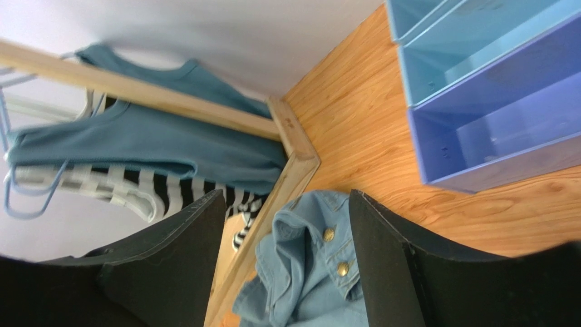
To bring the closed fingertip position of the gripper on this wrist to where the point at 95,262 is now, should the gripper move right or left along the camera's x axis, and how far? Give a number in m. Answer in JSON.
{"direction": "left", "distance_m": 0.036}

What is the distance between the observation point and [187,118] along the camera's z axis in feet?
1.651

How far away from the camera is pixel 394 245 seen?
0.274 feet

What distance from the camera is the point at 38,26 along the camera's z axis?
21.50 inches

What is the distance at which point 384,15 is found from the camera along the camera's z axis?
1.487ft

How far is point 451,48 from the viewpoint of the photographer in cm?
30.0

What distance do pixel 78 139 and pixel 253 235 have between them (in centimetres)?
34.3

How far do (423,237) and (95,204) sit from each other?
95.0 centimetres

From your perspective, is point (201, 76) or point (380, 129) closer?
point (380, 129)

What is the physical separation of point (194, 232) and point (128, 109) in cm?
42.8

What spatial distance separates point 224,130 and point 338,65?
0.241 metres

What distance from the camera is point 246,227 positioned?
60.4cm

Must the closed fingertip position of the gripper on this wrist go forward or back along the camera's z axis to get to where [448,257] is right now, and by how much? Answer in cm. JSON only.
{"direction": "back", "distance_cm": 8.7}

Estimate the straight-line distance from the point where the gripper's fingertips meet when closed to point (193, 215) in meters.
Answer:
0.055

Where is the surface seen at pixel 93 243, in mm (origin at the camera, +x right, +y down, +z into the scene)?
(-537, 225, 807)

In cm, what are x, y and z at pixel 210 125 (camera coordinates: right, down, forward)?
(-13.5, -6.6, 52.2)

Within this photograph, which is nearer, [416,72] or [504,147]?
[504,147]

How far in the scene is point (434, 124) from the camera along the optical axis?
0.281 m

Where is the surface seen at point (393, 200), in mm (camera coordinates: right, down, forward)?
(133, 47, 364)

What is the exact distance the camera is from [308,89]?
2.017 ft

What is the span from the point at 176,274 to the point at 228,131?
0.464 metres

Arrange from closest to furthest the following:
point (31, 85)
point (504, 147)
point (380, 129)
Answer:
point (504, 147) < point (380, 129) < point (31, 85)

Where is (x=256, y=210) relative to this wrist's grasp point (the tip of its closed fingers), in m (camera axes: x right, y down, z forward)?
(-0.059, 0.078, 0.427)

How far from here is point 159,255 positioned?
75 millimetres

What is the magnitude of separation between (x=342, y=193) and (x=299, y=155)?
12.0cm

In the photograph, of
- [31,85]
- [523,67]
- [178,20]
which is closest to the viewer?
[523,67]

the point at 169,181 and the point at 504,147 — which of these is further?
the point at 169,181
